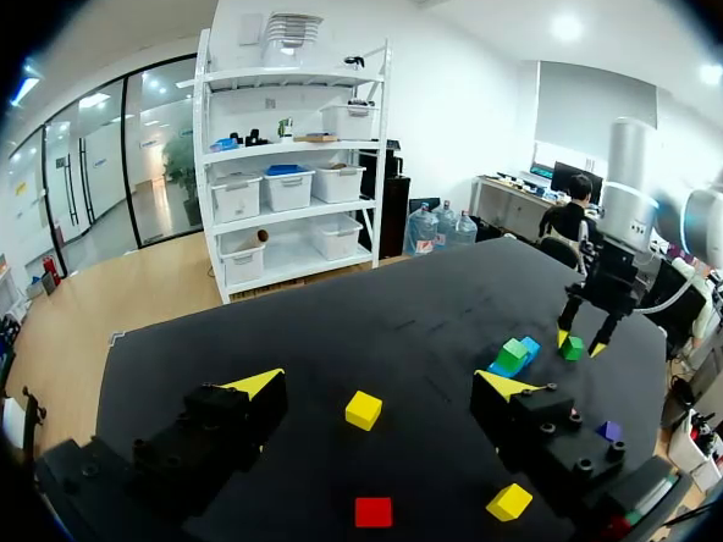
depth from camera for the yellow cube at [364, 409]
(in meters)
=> I'd say 0.244 meters.
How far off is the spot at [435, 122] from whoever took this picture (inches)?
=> It's roughly 84.1 inches from the lens.
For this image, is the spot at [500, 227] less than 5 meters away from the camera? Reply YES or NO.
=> YES
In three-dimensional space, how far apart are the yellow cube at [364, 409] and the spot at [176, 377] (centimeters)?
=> roughly 27.0 centimeters
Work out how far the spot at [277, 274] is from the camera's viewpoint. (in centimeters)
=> 158.7 centimeters.
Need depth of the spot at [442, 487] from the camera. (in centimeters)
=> The spot at [442, 487] sits about 18.0 centimeters away.
